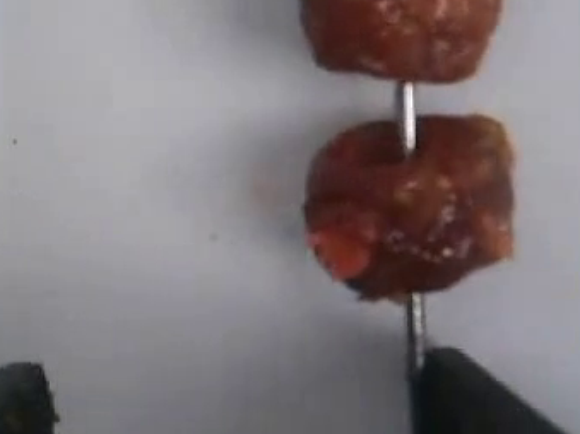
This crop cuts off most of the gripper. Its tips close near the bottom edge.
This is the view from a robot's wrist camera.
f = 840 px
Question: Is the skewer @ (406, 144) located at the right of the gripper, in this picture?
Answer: yes

